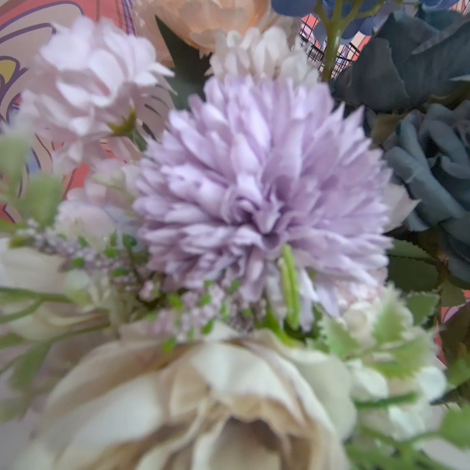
Q1. Where does the ruffled cream rose at x=199, y=20 sit, left or right, with respect to the gripper?
A. right
B. left
A1. B

Q2. find the forward offset of the ruffled cream rose at x=199, y=20 from the fingertips along the gripper's pointing direction
A. 0.03 metres
B. 0.13 metres
C. 0.08 metres
D. 0.05 metres
A2. C

Q3. To point my fingers straight at the ruffled cream rose at x=199, y=20, up or down in my image?
A. up
B. down
A3. A

